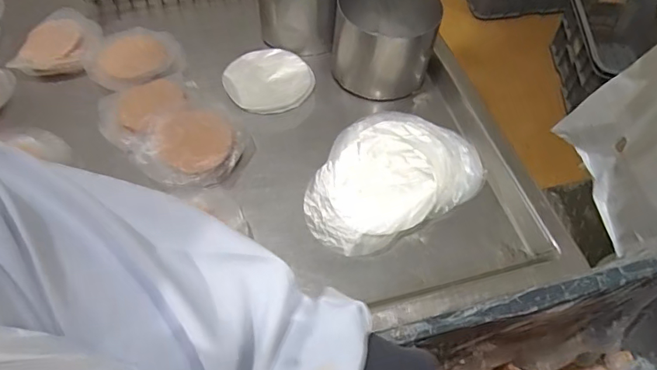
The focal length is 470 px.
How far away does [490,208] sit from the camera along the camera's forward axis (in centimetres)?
55.3

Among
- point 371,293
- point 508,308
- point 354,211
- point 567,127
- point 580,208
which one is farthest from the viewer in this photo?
point 580,208

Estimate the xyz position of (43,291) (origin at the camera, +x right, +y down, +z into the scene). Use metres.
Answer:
(-0.121, 0.046, 0.198)

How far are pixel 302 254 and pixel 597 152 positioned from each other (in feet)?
2.443

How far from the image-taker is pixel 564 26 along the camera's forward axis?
6.272 feet

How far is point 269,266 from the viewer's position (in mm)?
292

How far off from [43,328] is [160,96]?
1.454 ft

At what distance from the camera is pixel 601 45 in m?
2.002

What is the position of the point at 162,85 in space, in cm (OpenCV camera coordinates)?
(-21.6, -12.9, 60.8)

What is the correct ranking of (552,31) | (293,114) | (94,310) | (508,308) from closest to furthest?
(94,310), (508,308), (293,114), (552,31)

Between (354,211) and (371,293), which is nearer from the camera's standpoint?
(371,293)

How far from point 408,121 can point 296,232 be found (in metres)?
0.206

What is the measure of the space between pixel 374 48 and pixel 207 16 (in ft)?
1.158

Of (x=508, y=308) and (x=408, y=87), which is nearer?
(x=508, y=308)

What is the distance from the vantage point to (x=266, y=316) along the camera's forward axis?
0.954ft

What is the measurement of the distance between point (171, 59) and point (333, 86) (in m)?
0.230

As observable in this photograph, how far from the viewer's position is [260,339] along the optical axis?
287 mm

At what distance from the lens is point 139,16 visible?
781 millimetres

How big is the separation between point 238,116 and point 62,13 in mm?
345

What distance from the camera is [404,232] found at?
52.6 centimetres

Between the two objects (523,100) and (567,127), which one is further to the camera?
(523,100)

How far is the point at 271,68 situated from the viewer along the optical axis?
67.9 cm

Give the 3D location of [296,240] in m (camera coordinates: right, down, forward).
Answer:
(-0.036, 0.063, 0.533)
